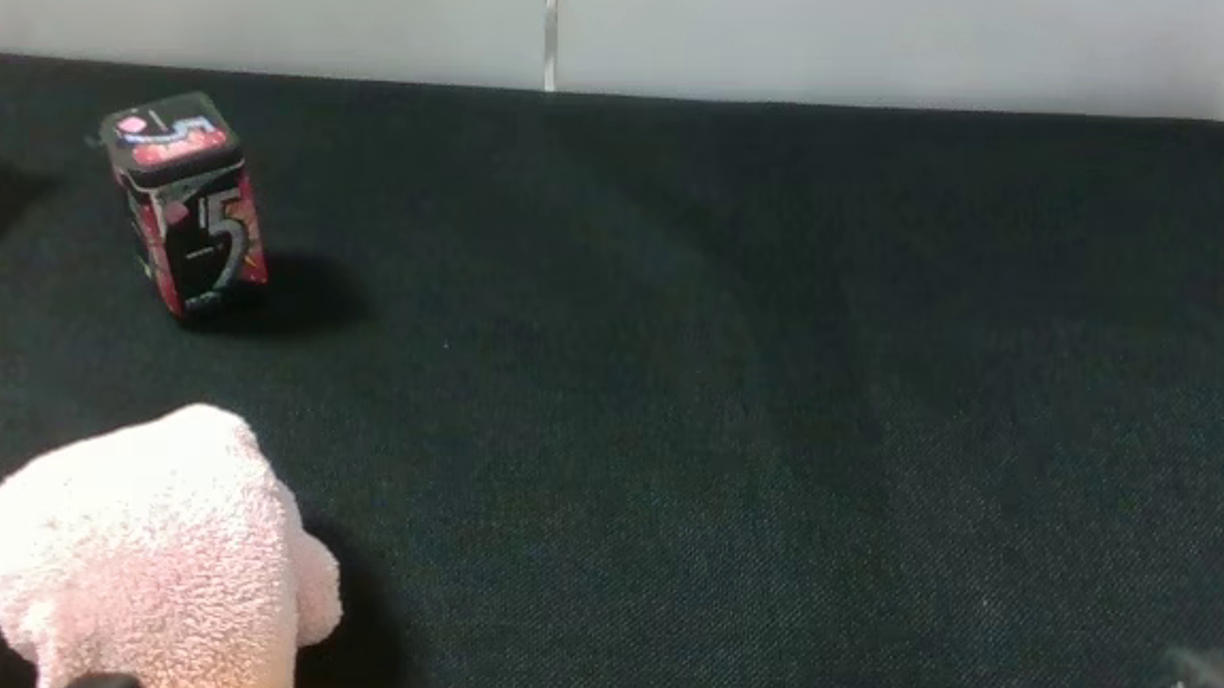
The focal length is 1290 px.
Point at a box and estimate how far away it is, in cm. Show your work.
Pixel: (175, 156)
Opposite edges: (158, 103), (223, 305)
Size in the image = √((223 - 158)² + (305 - 103)²) = 212 px
Physical size ≈ 8.2 cm
Distance = focal length × physical size / size in the image = 1290 × 8.2 / 212 = 49.9 cm
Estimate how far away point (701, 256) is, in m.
0.58
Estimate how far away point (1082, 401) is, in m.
0.53
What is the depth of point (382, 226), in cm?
57.8
